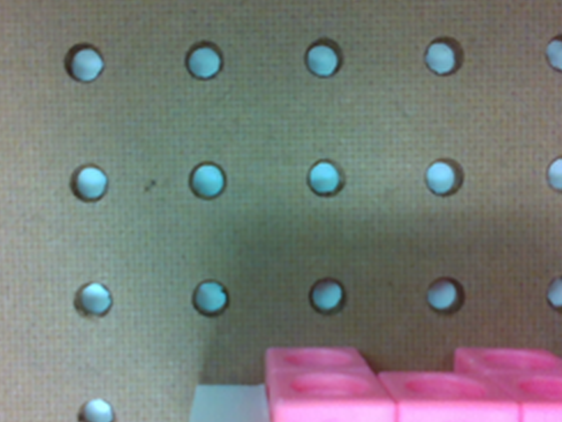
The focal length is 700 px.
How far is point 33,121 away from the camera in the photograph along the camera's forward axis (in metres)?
0.15

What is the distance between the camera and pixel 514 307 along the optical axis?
0.15 metres

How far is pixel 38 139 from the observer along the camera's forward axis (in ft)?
0.49

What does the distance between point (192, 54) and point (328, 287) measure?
0.191 feet

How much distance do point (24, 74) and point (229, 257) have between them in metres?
0.06

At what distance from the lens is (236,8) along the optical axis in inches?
5.89

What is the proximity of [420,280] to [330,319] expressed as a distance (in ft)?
0.07

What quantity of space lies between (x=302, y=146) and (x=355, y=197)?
0.051 ft

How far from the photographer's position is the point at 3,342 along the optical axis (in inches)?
5.89

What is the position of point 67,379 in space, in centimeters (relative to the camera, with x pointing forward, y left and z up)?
(15.0, 4.6, -3.6)

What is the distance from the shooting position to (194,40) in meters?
0.15

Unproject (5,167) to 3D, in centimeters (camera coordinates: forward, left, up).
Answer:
(14.9, 5.8, 0.9)

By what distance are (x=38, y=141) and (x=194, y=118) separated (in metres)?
0.03

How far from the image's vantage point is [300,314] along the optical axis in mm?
152

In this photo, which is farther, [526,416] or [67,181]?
[67,181]

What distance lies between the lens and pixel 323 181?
6.04 inches

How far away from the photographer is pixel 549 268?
0.504 ft

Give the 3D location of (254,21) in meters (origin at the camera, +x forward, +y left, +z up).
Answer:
(0.150, 0.006, 0.040)

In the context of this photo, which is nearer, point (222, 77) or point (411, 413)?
point (411, 413)

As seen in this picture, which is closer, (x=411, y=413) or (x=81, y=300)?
(x=411, y=413)

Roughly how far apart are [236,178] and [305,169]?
15mm
